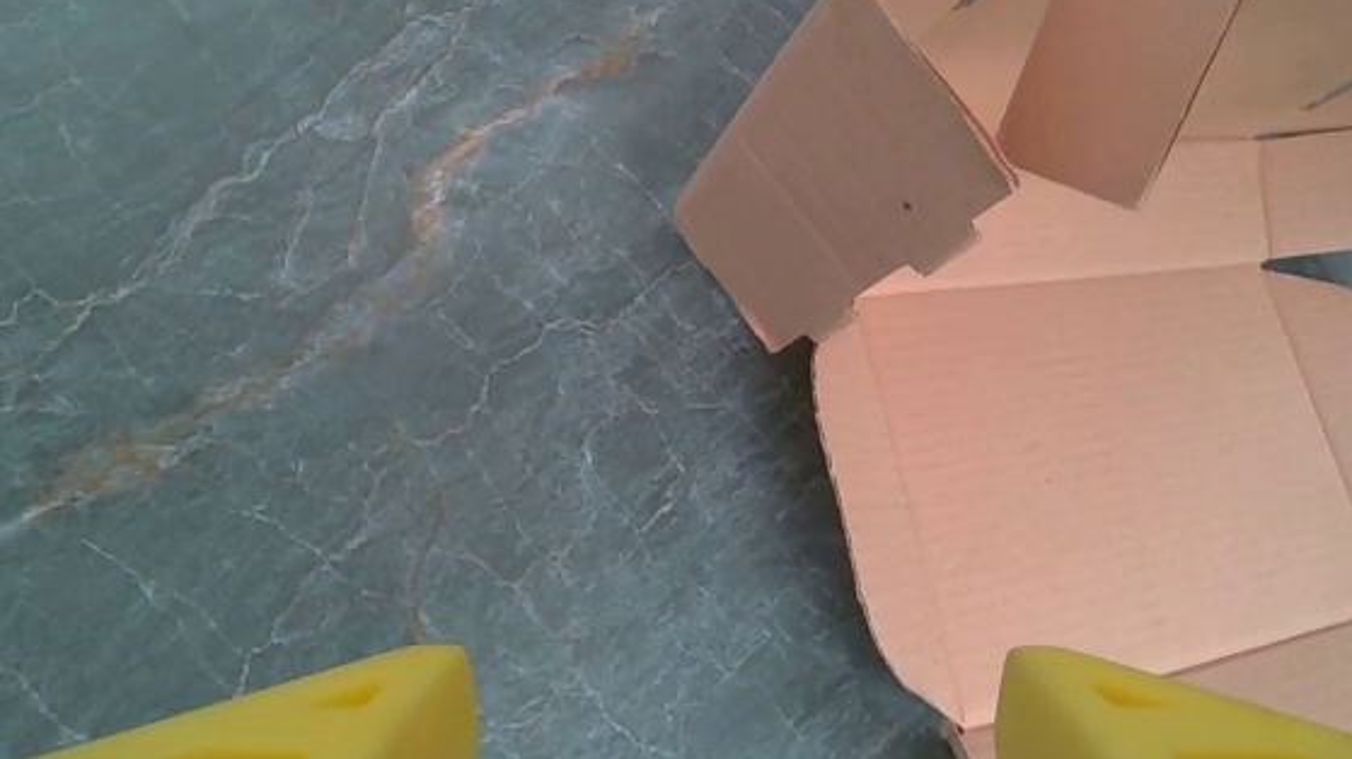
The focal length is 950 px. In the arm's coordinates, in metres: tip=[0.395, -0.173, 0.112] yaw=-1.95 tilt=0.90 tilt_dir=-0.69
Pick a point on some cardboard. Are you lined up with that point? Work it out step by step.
Cardboard: at (1033, 213)
Spot straight below the gripper: (551, 709)
Offset right in the image ~ 0.118 m
Offset up in the image ~ 0.122 m
Image right, in the arm's axes = (cos(yaw), sin(yaw)) = (cos(-1.95), sin(-1.95)) = (-0.370, -0.929)
Image up, in the arm's axes = (-sin(yaw), cos(yaw)) = (0.929, -0.370)
Move = offset right * image right + offset up * image up = 0.118 * (-0.370, -0.929) + 0.122 * (0.929, -0.370) = (0.070, -0.155) m
New position = tip + move = (0.395, -0.173) + (0.070, -0.155) = (0.465, -0.328) m
Length of the move = sqrt(0.070**2 + (-0.155)**2) = 0.170 m
Lined up (within 0.02 m)? 0.170 >= 0.02, so no
